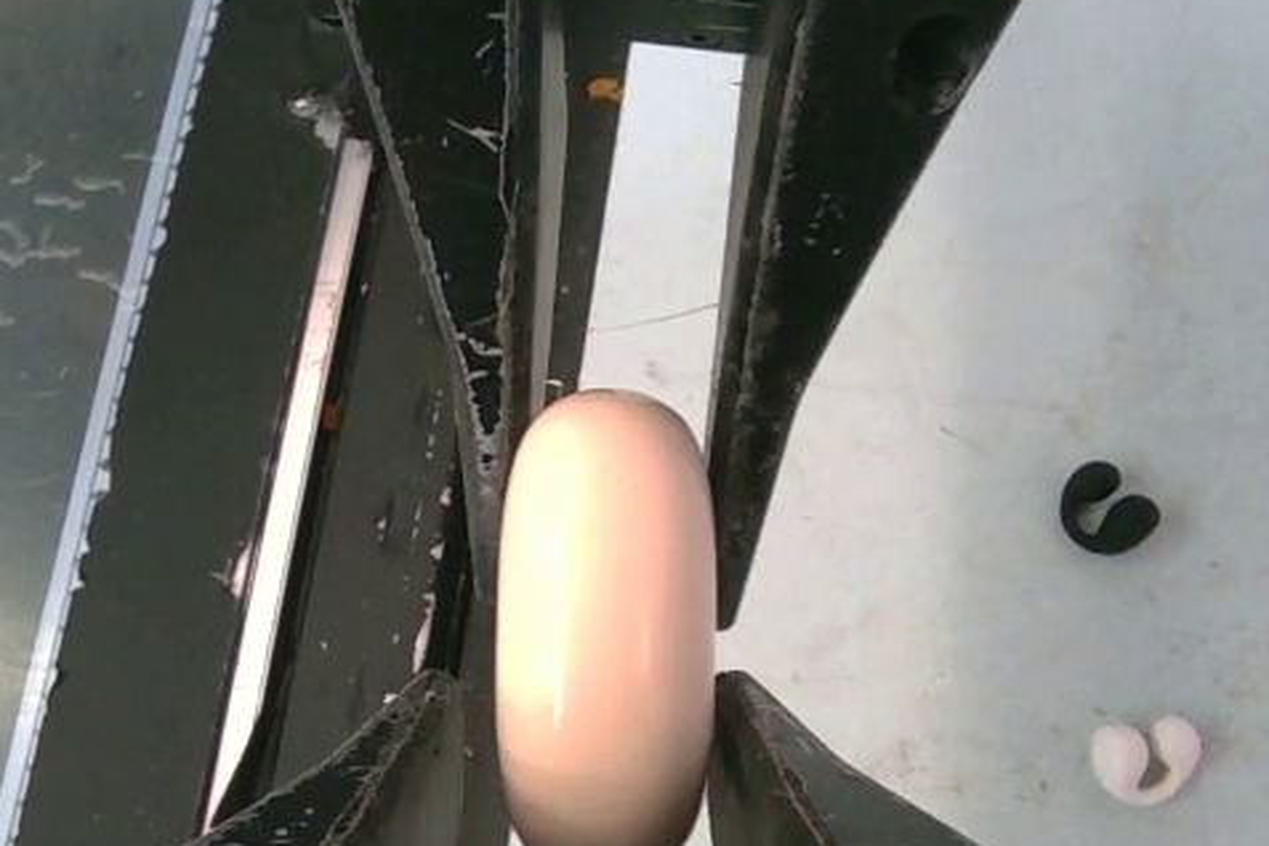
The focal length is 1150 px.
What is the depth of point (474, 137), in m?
0.109
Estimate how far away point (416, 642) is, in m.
0.347
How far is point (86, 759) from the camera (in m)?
0.351
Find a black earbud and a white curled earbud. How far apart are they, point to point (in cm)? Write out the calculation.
Black earbud: pixel (1134, 517), depth ≈ 31.4 cm
White curled earbud: pixel (1126, 756), depth ≈ 29.8 cm
Gap in the image plane ≈ 6.4 cm
Depth gap = 31.4 - 29.8 = 1.6 cm
Total distance = √(gap in the image plane² + depth gap²) = √(6.4² + 1.6²) = 6.6 cm
